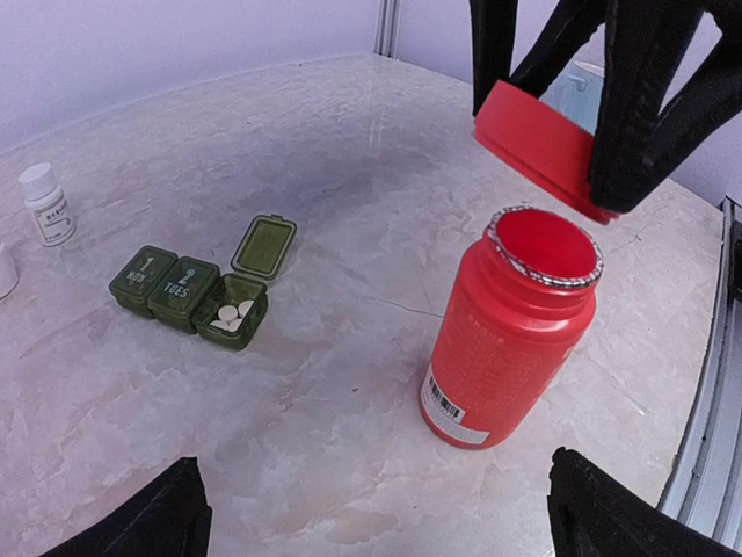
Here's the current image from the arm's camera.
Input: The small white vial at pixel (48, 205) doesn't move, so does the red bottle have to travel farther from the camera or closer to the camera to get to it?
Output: farther
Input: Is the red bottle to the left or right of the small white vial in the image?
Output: right
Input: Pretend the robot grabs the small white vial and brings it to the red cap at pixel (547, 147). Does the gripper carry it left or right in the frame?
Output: right
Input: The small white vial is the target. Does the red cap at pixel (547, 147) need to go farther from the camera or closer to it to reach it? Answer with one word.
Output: farther
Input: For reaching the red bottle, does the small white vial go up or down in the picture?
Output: down
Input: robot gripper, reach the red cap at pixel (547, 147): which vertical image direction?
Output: up
